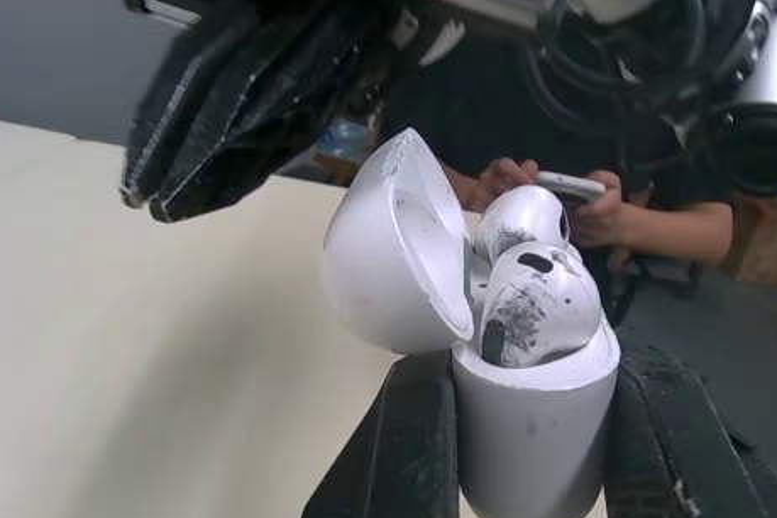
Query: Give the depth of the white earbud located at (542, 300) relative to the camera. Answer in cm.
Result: From the lens, the white earbud located at (542, 300) is about 7.9 cm away.
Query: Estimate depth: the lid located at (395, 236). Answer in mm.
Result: The z-distance from the camera to the lid located at (395, 236) is 78 mm.
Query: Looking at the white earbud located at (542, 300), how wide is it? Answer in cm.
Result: The width of the white earbud located at (542, 300) is 1.4 cm.
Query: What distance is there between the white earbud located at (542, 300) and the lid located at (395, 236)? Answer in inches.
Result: Measured in 3D, the distance from the white earbud located at (542, 300) to the lid located at (395, 236) is 0.7 in.
